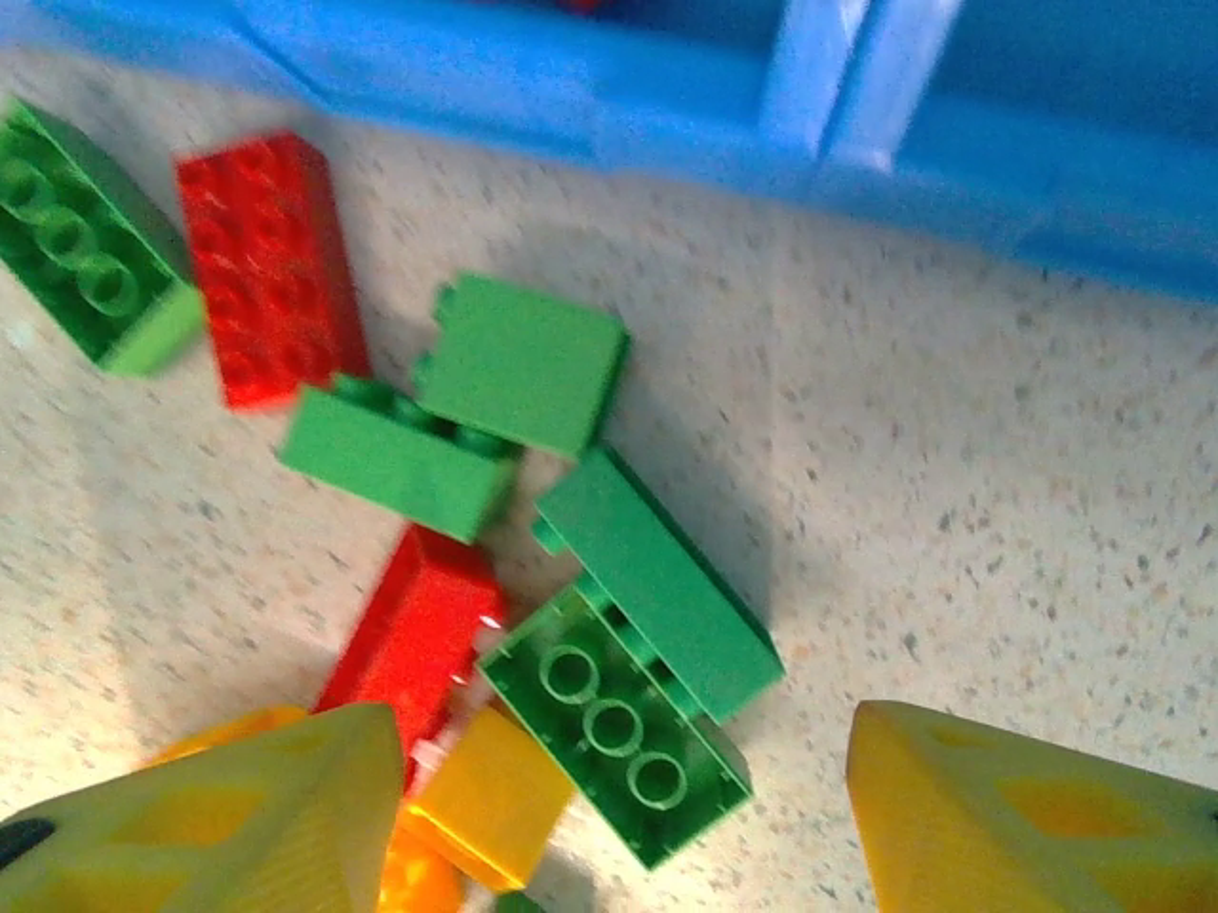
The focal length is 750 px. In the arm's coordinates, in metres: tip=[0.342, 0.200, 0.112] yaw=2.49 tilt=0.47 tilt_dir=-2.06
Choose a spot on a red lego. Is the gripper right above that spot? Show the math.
Red lego: pixel (263, 233)
Spot straight below the gripper: (647, 624)
Offset right in the picture ≈ -0.091 m
Offset up in the picture ≈ 0.091 m
Picture right, in the arm's axes = (cos(yaw), sin(yaw)) = (cos(2.49), sin(2.49)) = (-0.795, 0.606)
Picture up, in the arm's axes = (-sin(yaw), cos(yaw)) = (-0.606, -0.795)
Move = offset right × picture right + offset up × picture up = -0.091 × (-0.795, 0.606) + 0.091 × (-0.606, -0.795) = (0.017, -0.127) m
Target = tip + move = (0.342, 0.200) + (0.017, -0.127) = (0.359, 0.073) m
Distance to move = √(0.017² + (-0.127)²) = 0.128 m
Lined up (within 0.02 m)? 0.128 ≥ 0.02, so no
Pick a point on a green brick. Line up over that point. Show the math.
Green brick: pixel (362, 438)
Spot straight below the gripper: (647, 624)
Offset right in the picture ≈ -0.063 m
Offset up in the picture ≈ 0.041 m
Picture right, in the arm's axes = (cos(yaw), sin(yaw)) = (cos(2.49), sin(2.49)) = (-0.795, 0.606)
Picture up, in the arm's axes = (-sin(yaw), cos(yaw)) = (-0.606, -0.795)
Move = offset right × picture right + offset up × picture up = -0.063 × (-0.795, 0.606) + 0.041 × (-0.606, -0.795) = (0.025, -0.071) m
Target = tip + move = (0.342, 0.200) + (0.025, -0.071) = (0.367, 0.129) m
Distance to move = √(0.025² + (-0.071)²) = 0.075 m
Already lined up (within 0.02 m)? 0.075 ≥ 0.02, so no
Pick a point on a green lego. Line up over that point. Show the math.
Green lego: pixel (96, 252)
Spot straight below the gripper: (647, 624)
Offset right in the picture ≈ -0.134 m
Offset up in the picture ≈ 0.089 m
Picture right, in the arm's axes = (cos(yaw), sin(yaw)) = (cos(2.49), sin(2.49)) = (-0.795, 0.606)
Picture up, in the arm's axes = (-sin(yaw), cos(yaw)) = (-0.606, -0.795)
Move = offset right × picture right + offset up × picture up = -0.134 × (-0.795, 0.606) + 0.089 × (-0.606, -0.795) = (0.053, -0.152) m
Target = tip + move = (0.342, 0.200) + (0.053, -0.152) = (0.395, 0.048) m
Distance to move = √(0.053² + (-0.152)²) = 0.161 m
Already lined up (within 0.02 m)? 0.161 ≥ 0.02, so no
